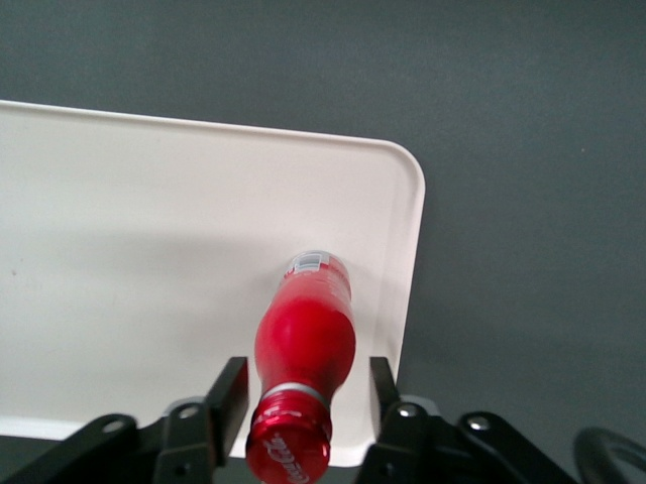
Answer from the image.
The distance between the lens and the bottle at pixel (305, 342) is 6.0 in.
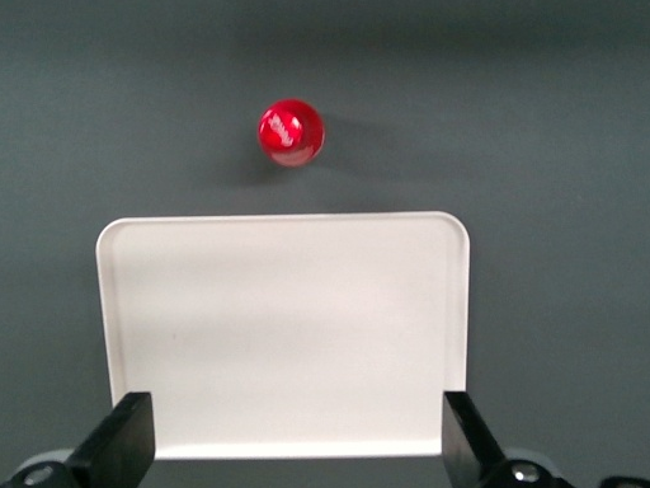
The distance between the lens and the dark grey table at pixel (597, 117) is 19.1 in.
